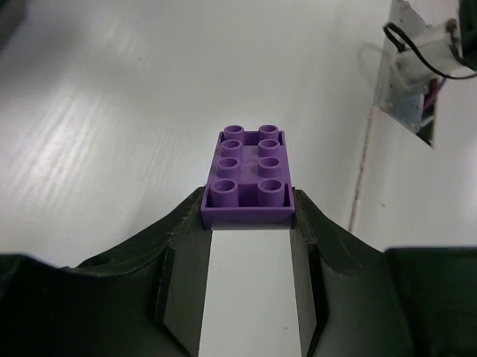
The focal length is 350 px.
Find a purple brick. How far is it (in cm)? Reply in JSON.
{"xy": [248, 193], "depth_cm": 13.0}
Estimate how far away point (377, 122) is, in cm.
44.7
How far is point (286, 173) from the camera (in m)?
0.138
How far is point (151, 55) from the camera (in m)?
0.298
